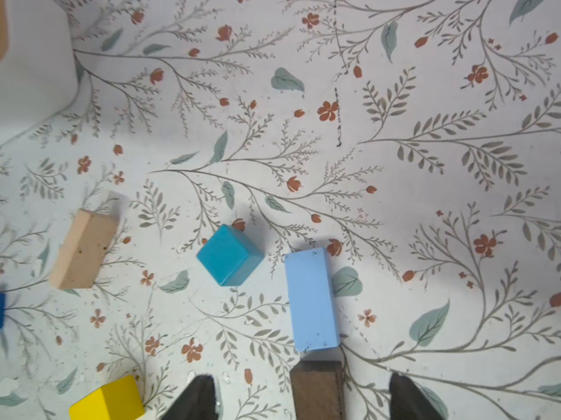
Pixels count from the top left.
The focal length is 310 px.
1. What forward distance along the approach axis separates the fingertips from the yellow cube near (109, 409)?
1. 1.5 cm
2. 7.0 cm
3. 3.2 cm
2.
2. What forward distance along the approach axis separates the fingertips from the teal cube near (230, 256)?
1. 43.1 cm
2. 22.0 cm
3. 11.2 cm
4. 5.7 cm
3.
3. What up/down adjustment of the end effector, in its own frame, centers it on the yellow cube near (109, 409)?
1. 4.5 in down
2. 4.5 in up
1.
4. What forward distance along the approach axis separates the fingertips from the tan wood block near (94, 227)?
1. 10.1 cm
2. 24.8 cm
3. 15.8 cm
3.
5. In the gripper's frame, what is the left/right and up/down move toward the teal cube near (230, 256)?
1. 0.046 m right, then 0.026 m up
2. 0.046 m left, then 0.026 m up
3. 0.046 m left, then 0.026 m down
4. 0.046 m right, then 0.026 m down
3.
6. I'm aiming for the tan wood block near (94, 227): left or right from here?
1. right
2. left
2.
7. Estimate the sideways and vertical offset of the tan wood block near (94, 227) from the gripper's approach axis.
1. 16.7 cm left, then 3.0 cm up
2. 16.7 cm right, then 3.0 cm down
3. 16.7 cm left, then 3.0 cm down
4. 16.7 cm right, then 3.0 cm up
3.
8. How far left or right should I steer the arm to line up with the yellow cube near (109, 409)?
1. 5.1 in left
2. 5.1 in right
1.
